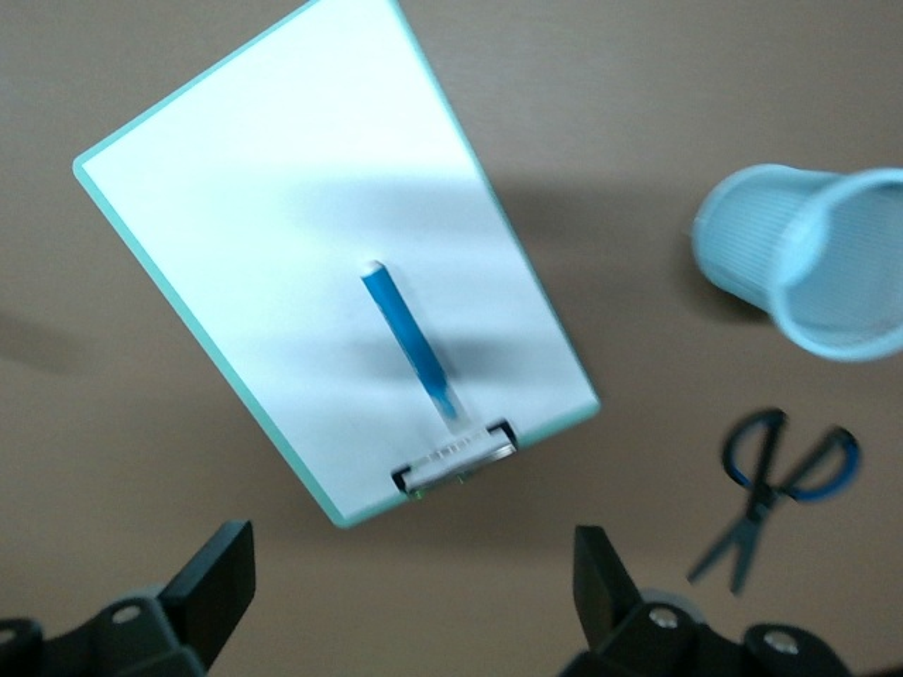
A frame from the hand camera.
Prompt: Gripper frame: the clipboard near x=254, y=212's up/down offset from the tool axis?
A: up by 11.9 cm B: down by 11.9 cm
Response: A

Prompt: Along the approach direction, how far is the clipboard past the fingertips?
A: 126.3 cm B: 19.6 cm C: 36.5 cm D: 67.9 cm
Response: B

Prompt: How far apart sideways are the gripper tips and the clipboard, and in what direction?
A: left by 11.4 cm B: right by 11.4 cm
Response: A

